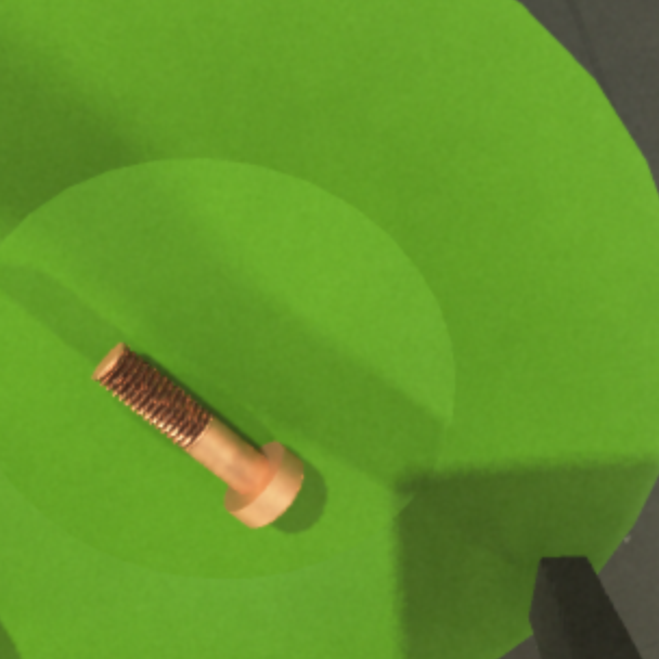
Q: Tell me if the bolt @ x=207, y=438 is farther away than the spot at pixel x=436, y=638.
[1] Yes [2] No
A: 2
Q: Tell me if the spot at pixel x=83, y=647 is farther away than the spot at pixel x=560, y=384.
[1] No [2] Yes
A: 2
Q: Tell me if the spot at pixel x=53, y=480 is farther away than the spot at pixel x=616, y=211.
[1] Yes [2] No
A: 1
